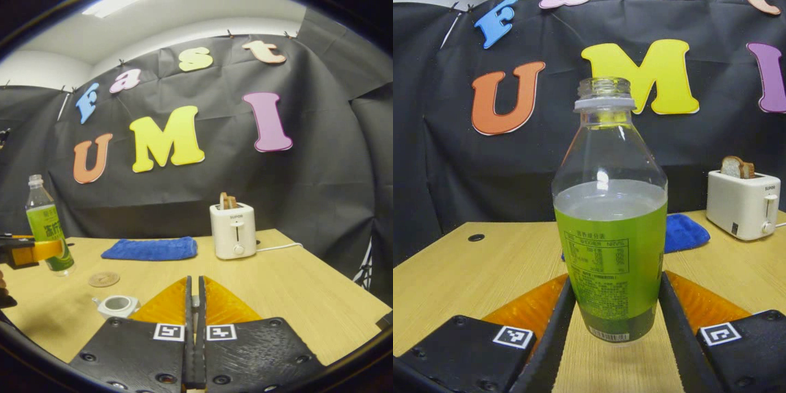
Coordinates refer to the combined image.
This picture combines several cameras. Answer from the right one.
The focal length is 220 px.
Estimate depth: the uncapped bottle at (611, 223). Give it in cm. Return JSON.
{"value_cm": 8.8}

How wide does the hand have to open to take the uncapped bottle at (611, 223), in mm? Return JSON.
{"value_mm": 52}

